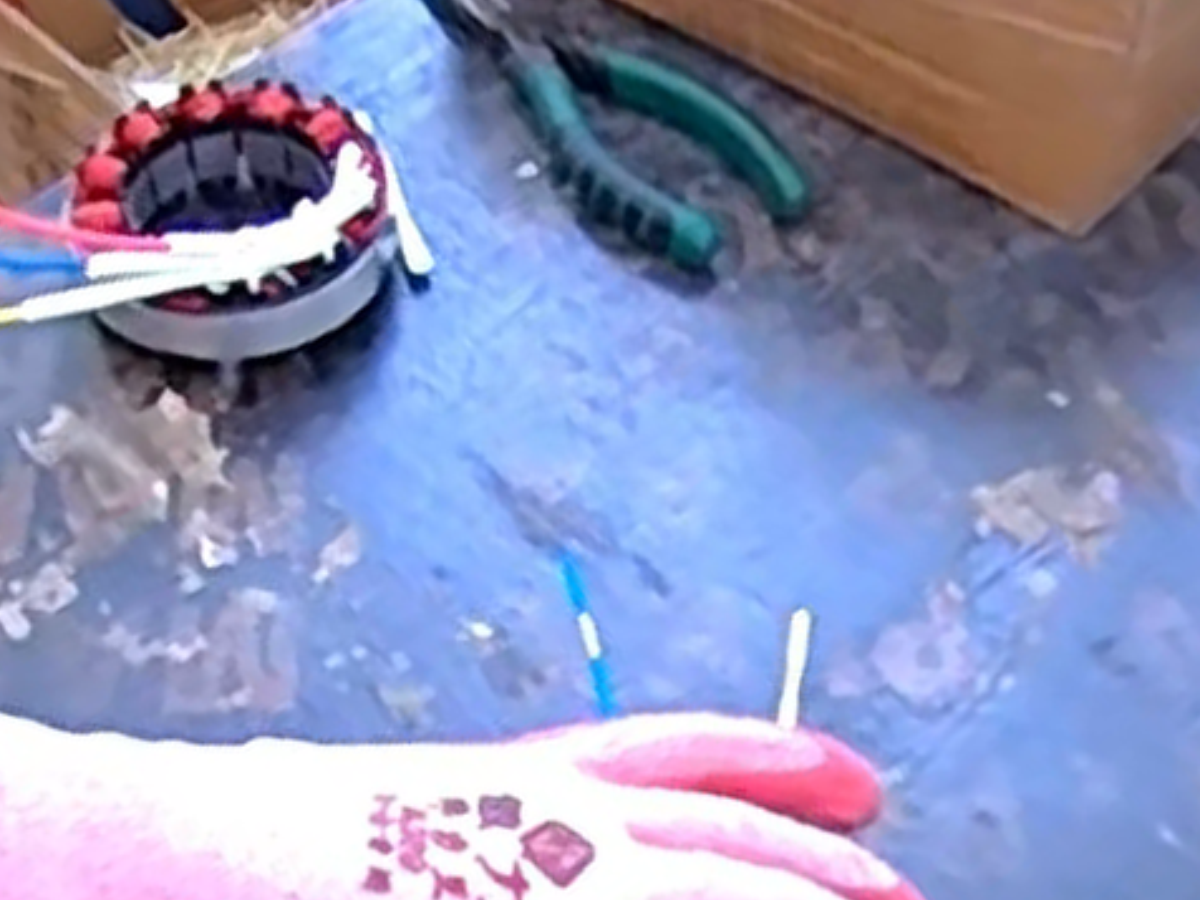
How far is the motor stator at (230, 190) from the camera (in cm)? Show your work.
Edge pixels: (70, 212), (396, 212)
Real span: about 8.8 cm
Apparent span = 396 - 70 = 326 px
Focal length: about 2000 px
Distance from the camera = focal length * real span / apparent span = 2000 * 8.8 / 326 = 54.0 cm
